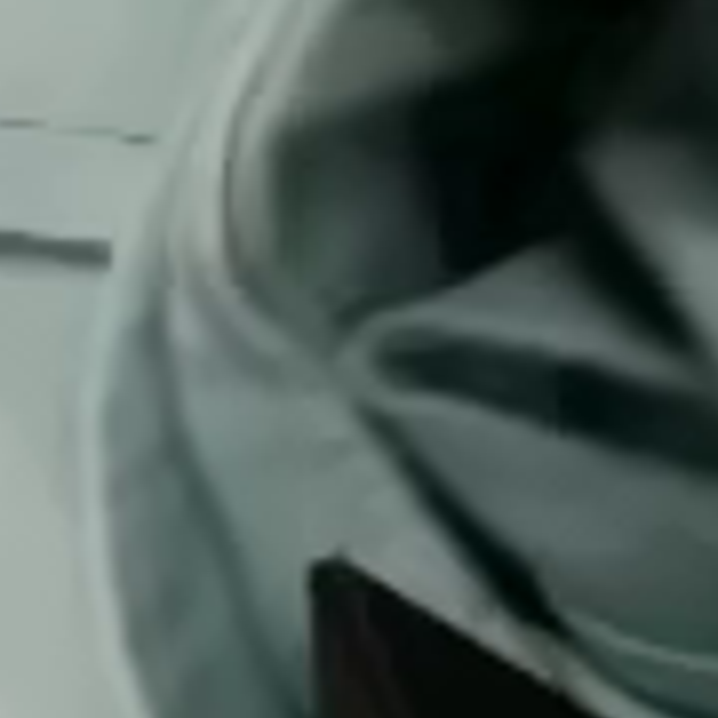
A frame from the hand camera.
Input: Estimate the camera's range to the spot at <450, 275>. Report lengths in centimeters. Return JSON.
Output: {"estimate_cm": 23.8}
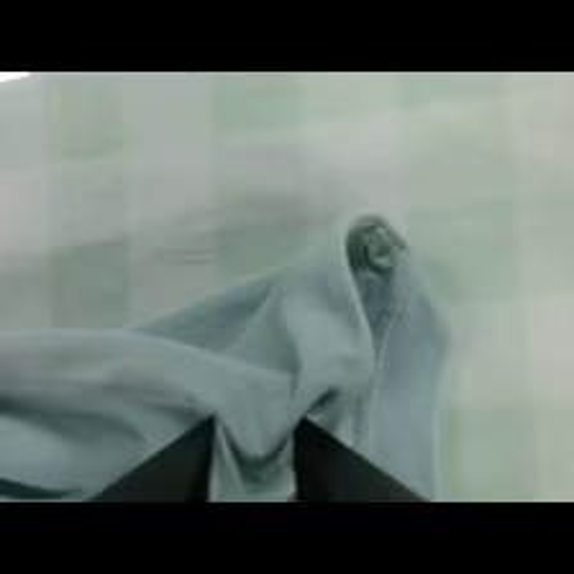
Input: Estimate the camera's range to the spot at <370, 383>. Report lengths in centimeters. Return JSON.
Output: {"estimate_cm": 21.4}
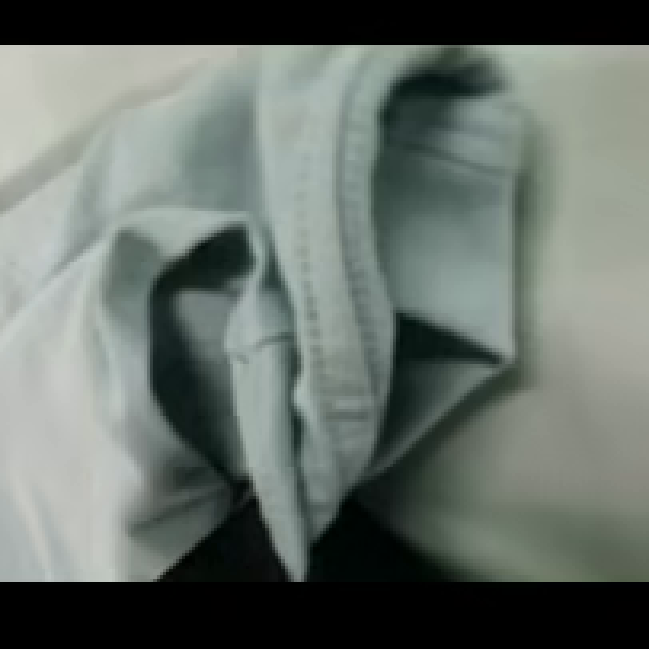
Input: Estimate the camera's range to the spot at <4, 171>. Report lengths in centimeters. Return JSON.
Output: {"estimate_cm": 20.8}
